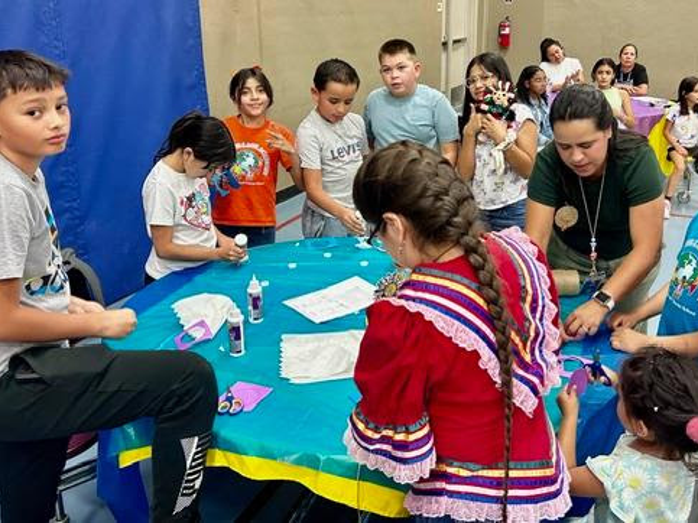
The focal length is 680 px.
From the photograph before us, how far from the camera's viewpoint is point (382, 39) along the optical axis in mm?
7831

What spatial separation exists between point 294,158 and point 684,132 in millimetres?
4406

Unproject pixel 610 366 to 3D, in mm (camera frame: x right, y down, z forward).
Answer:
(783, 314, 1978)

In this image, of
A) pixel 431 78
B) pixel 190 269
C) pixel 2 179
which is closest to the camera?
pixel 2 179

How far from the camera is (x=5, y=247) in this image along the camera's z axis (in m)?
1.58

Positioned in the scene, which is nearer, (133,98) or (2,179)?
(2,179)

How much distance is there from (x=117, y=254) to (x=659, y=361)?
3463 millimetres

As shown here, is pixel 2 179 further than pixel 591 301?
No

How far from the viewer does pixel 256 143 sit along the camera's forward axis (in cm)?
351

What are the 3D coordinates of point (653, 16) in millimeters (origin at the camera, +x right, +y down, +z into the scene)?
(5030, -4044, 10859)

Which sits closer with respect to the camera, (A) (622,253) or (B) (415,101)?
(A) (622,253)

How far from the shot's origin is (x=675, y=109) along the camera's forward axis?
6219 millimetres

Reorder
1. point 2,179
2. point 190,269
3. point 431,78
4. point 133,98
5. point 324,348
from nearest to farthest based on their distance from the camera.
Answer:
point 2,179 → point 324,348 → point 190,269 → point 133,98 → point 431,78

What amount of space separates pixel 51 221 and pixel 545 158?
1597 mm

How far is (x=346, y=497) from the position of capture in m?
1.62

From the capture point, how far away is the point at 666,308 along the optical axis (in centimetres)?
194

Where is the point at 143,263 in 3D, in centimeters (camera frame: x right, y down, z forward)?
(-133, 1, 448)

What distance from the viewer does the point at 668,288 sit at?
6.60 feet

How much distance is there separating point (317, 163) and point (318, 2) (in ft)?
11.9

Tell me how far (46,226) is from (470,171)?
2128 mm

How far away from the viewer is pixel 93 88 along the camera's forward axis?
3.95m

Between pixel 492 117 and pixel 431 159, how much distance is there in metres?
2.04

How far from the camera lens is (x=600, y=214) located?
232 cm
